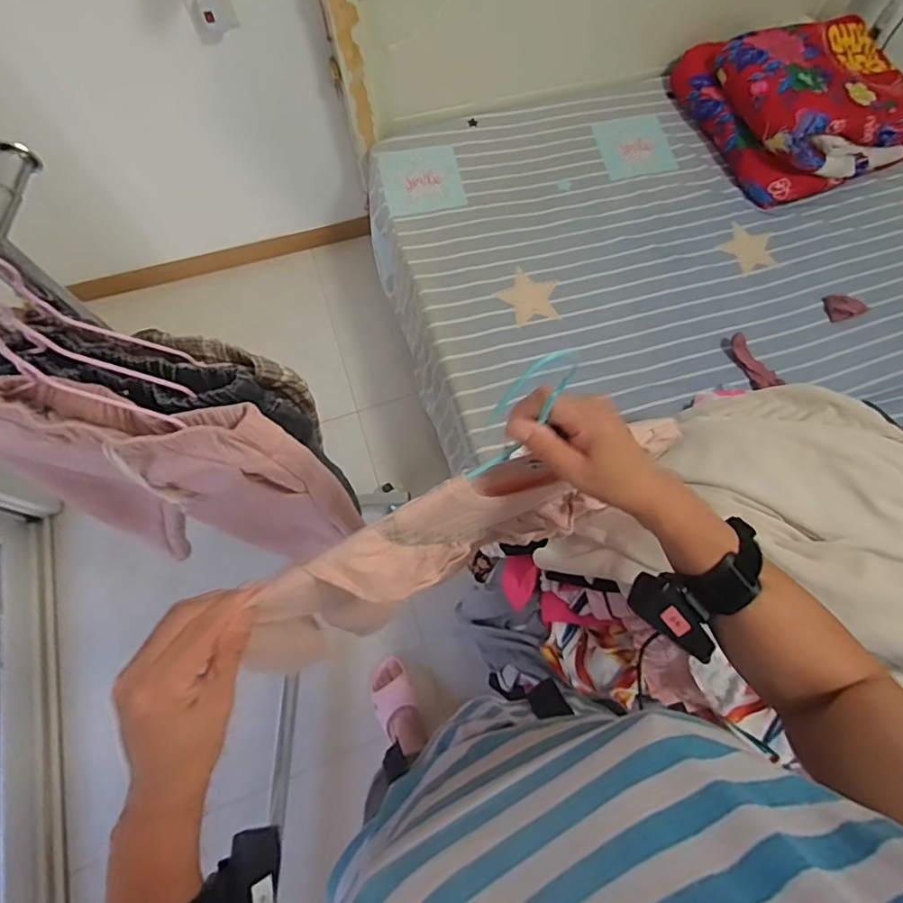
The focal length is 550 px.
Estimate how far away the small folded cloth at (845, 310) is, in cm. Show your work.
Opposite edges: (823, 308), (868, 308)
True size ≈ 10.9 cm
Apparent size = 868 - 823 = 45 px
Distance = focal length · true size / apparent size = 550 · 10.9 / 45 = 133.2 cm
